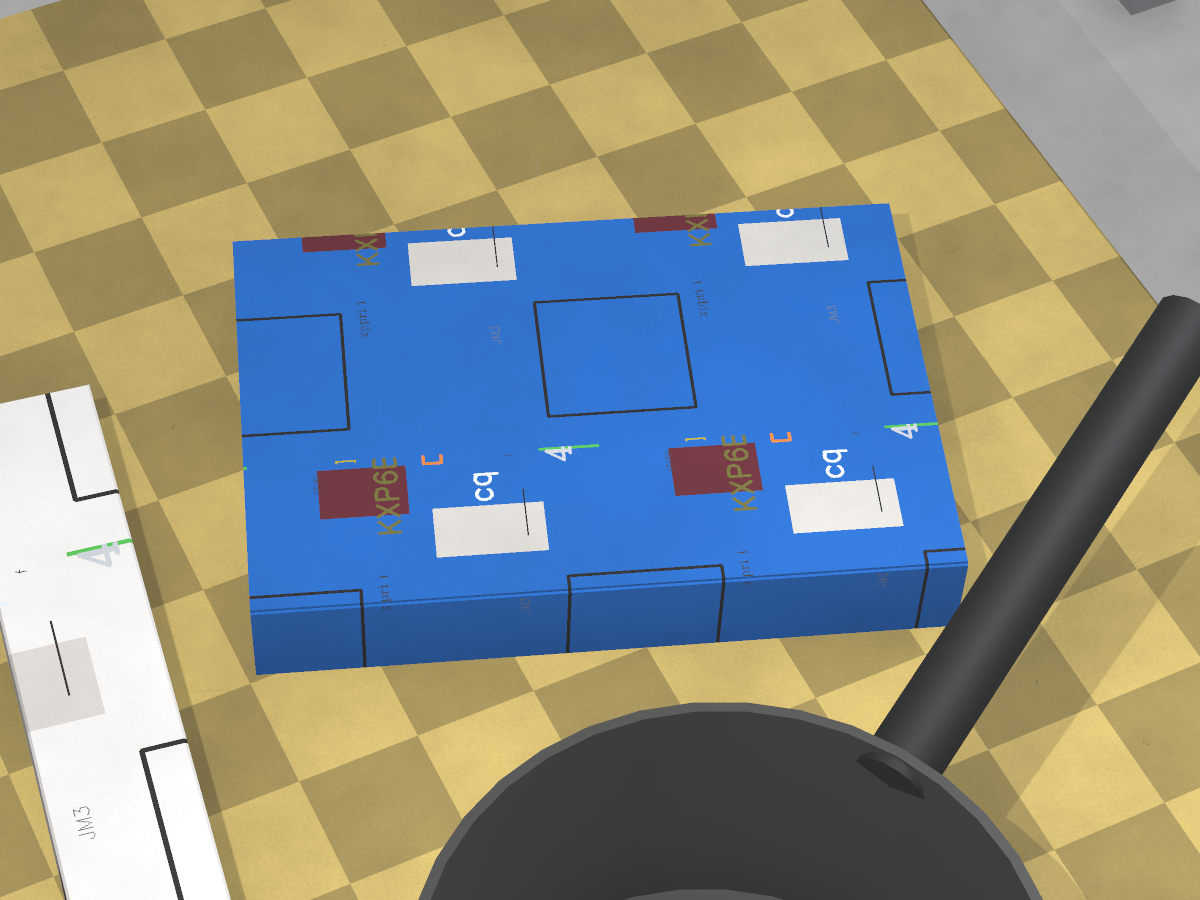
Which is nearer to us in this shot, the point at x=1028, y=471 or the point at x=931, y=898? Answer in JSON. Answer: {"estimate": "point at x=931, y=898"}
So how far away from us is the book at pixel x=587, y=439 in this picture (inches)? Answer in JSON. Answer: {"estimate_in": 39.2}
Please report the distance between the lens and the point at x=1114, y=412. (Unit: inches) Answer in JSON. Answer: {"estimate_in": 35.5}
